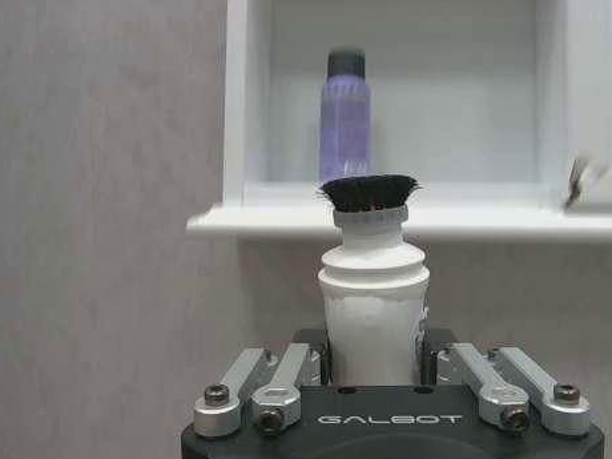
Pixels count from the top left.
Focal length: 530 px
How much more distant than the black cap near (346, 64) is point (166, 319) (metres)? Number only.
0.099
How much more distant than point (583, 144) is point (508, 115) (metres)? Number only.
0.117
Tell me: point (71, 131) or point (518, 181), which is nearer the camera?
point (518, 181)
